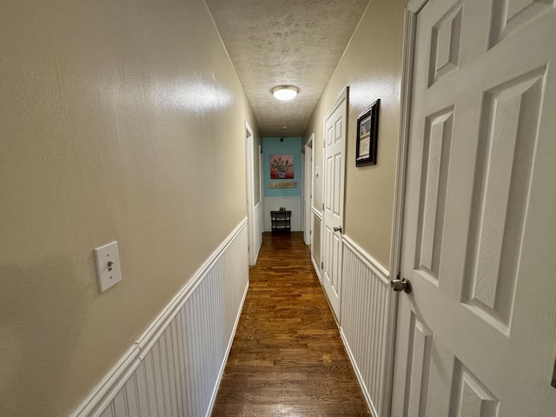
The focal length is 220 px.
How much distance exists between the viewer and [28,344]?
1.30ft

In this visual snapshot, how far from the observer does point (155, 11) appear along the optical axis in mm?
787

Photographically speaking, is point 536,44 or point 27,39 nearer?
point 27,39

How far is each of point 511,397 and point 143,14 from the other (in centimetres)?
147

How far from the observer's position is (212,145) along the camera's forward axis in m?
1.42

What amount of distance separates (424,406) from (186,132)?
149 cm

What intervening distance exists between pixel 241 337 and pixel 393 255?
155cm

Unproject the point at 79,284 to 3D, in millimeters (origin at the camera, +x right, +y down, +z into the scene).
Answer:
(-440, 168, 498)

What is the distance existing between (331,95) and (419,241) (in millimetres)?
1914

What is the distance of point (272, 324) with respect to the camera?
6.99 feet

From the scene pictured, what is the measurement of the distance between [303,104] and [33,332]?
3.33m

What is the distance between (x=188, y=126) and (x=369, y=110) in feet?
3.36

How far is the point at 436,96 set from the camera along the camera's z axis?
2.57ft

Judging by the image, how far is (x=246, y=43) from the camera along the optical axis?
172 cm

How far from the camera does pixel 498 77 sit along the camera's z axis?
1.83 ft

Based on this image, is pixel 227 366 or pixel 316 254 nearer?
pixel 227 366

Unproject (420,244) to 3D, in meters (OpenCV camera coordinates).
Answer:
(0.56, 0.14, 0.88)

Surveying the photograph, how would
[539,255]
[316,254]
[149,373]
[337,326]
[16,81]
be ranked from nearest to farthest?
1. [16,81]
2. [539,255]
3. [149,373]
4. [337,326]
5. [316,254]

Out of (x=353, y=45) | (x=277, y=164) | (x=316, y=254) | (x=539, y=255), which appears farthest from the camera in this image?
(x=277, y=164)

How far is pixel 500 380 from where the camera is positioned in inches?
21.9

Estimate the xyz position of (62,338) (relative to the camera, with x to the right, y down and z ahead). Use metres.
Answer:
(-0.44, 0.27, 0.46)

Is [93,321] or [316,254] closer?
[93,321]

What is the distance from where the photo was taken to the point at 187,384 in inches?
40.5
